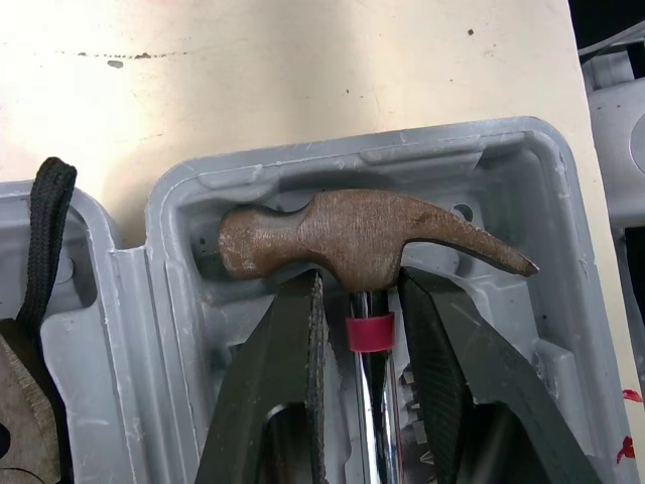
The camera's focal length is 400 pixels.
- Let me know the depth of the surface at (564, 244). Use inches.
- 4.4in
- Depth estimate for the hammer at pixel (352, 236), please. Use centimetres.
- 9.7cm
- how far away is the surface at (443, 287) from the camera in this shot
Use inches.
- 3.4in
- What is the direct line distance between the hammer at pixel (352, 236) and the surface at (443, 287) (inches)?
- 1.0in
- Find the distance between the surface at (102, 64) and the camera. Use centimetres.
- 11.7cm
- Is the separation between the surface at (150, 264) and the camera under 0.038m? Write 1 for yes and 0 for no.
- 0
